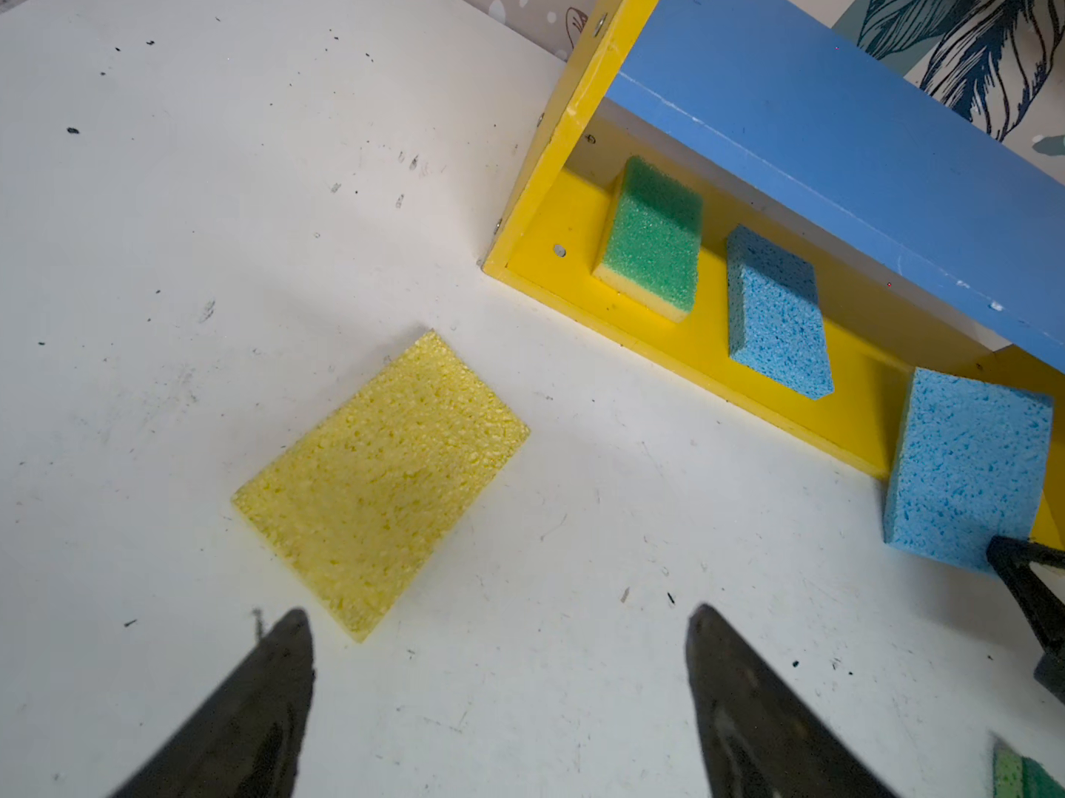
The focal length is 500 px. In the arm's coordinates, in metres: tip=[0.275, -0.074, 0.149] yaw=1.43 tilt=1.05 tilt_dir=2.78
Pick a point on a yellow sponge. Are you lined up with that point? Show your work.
Yellow sponge: at (354, 504)
Going straight down, the gripper lands at: (365, 653)
Gap right in the image ≈ -0.015 m
Gap up in the image ≈ 0.052 m
Image right, in the arm's axes = (cos(yaw), sin(yaw)) = (cos(1.43), sin(1.43)) = (0.140, 0.990)
Image up, in the arm's axes = (-sin(yaw), cos(yaw)) = (-0.990, 0.140)
Move = gap right × image right + gap up × image up = -0.015 × (0.140, 0.990) + 0.052 × (-0.990, 0.140) = (-0.054, -0.008) m
New position = tip + move = (0.275, -0.074) + (-0.054, -0.008) = (0.221, -0.082) m
Length of the move = √((-0.054)² + (-0.008)²) = 0.055 m
Lined up (within 0.02 m)? 0.055 ≥ 0.02, so no
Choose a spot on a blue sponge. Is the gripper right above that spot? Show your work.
Blue sponge: at (976, 430)
Going straight down, the gripper lands at: (365, 653)
Gap right in the image ≈ 0.393 m
Gap up in the image ≈ 0.124 m
Image right, in the arm's axes = (cos(yaw), sin(yaw)) = (cos(1.43), sin(1.43)) = (0.140, 0.990)
Image up, in the arm's axes = (-sin(yaw), cos(yaw)) = (-0.990, 0.140)
Move = gap right × image right + gap up × image up = 0.393 × (0.140, 0.990) + 0.124 × (-0.990, 0.140) = (-0.068, 0.406) m
New position = tip + move = (0.275, -0.074) + (-0.068, 0.406) = (0.207, 0.332) m
Length of the move = √((-0.068)² + 0.406²) = 0.412 m
Lined up (within 0.02 m)? 0.412 ≥ 0.02, so no
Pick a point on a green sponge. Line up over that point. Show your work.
Green sponge: at (645, 266)
Going straight down, the gripper lands at: (365, 653)
Gap right in the image ≈ 0.151 m
Gap up in the image ≈ 0.207 m
Image right, in the arm's axes = (cos(yaw), sin(yaw)) = (cos(1.43), sin(1.43)) = (0.140, 0.990)
Image up, in the arm's axes = (-sin(yaw), cos(yaw)) = (-0.990, 0.140)
Move = gap right × image right + gap up × image up = 0.151 × (0.140, 0.990) + 0.207 × (-0.990, 0.140) = (-0.184, 0.178) m
New position = tip + move = (0.275, -0.074) + (-0.184, 0.178) = (0.091, 0.104) m
Length of the move = √((-0.184)² + 0.178²) = 0.256 m
Lined up before the move (within 0.02 m)? 0.256 ≥ 0.02, so no
